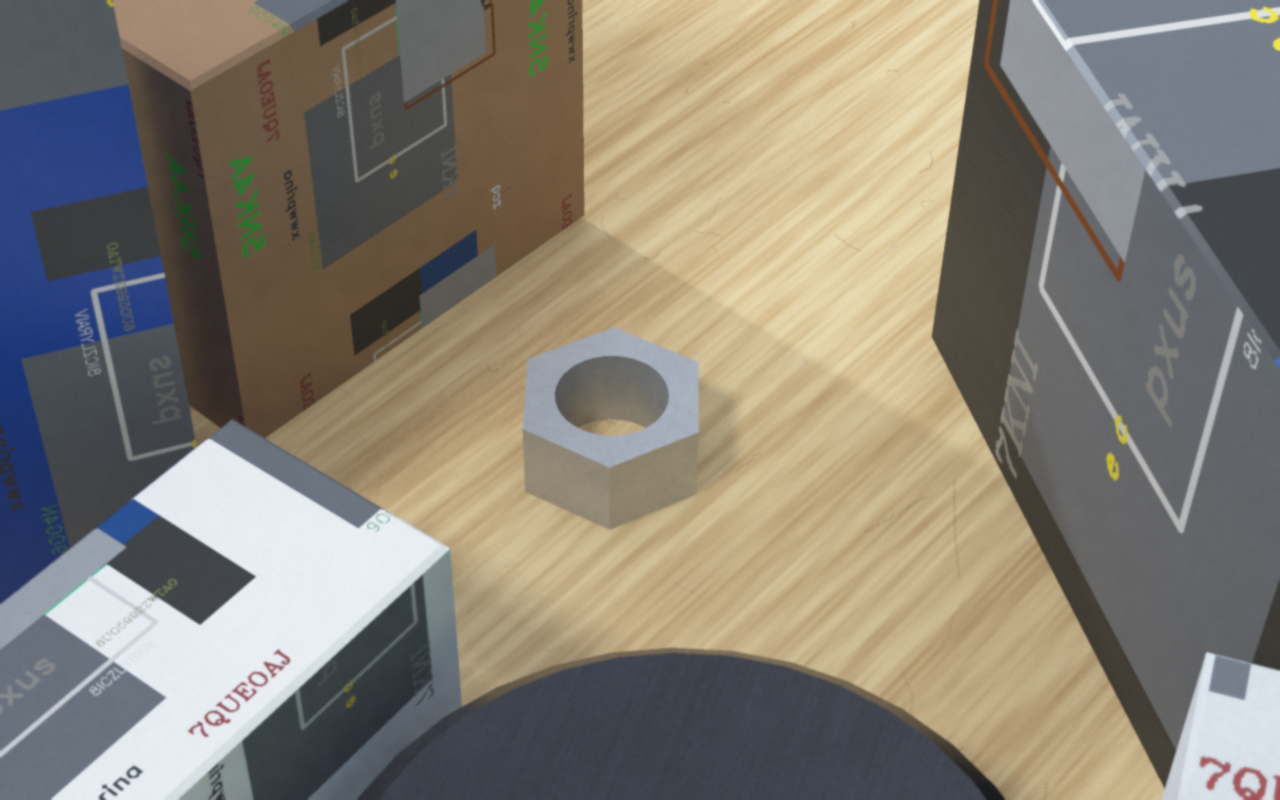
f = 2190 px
<question>Seen from the camera, which is farther off, the spot at (1169, 144) or the spot at (1061, 490)? Reply in plain English.</question>
<answer>Ranking the spot at (1169, 144) and the spot at (1061, 490) by depth, the farther comes out as the spot at (1061, 490).</answer>
<question>Seen from the camera, which is farther off, the nut @ (611, 392) or the spot at (415, 678)? Reply in plain English.</question>
<answer>Ranking the nut @ (611, 392) and the spot at (415, 678) by depth, the farther comes out as the nut @ (611, 392).</answer>
<question>What's the straight distance from the spot at (1061, 490) over to the nut @ (611, 392)? No need to be exact. Reply in plain English.</question>
<answer>The distance of the spot at (1061, 490) from the nut @ (611, 392) is about 7 centimeters.</answer>
<question>From the camera, how far is the spot at (267, 654)? No need to be exact. Reply in plain English.</question>
<answer>The camera sees the spot at (267, 654) at a depth of 25 centimeters.</answer>
